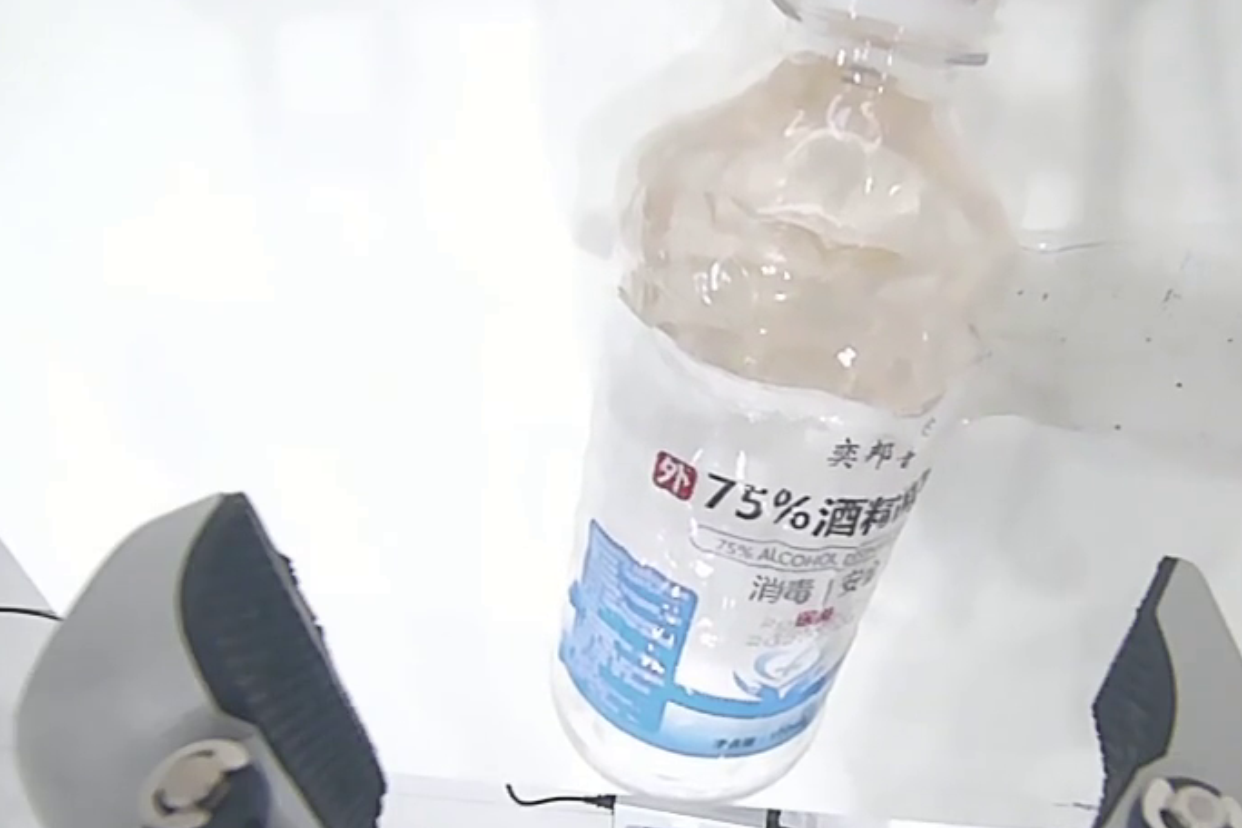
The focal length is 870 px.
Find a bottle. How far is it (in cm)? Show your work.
Pixel: (814, 235)
Edge pixels: (617, 292), (979, 353)
Size in pixels = sqrt((979 - 617)^2 + (353 - 292)^2) = 367 px
Actual size: about 5.8 cm
Depth = focal length * actual size / size in pixels = 870 * 5.8 / 367 = 13.7 cm
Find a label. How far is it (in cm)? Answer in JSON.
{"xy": [741, 520], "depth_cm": 14.1}
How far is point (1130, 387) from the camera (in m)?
0.185
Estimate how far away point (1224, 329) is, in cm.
17.3
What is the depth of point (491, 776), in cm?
32.0
